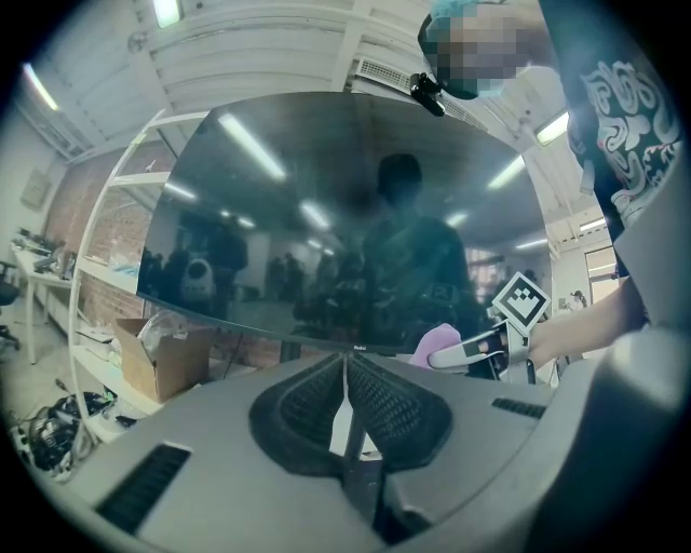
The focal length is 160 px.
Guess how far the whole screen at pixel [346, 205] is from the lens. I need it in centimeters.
32.1 centimetres.
